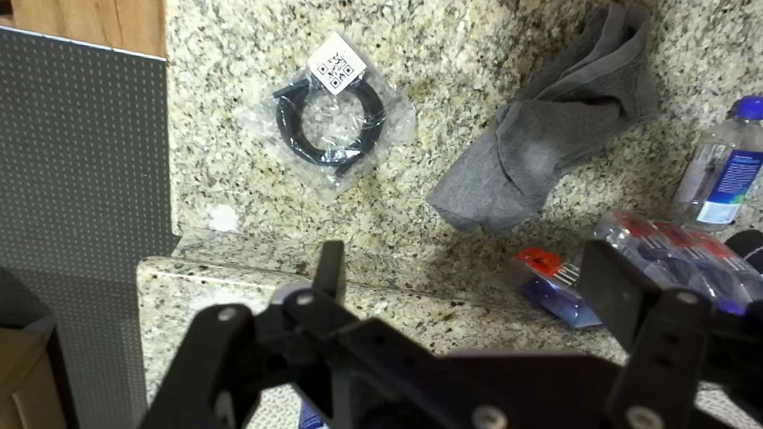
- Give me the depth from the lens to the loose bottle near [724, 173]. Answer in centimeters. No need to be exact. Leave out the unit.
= 55
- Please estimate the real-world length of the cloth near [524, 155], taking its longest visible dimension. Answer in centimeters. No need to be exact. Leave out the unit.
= 32
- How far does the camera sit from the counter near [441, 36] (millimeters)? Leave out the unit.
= 517
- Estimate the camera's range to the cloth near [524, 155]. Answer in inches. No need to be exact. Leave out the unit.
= 20
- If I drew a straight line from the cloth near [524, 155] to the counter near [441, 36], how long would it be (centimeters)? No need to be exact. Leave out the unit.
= 17
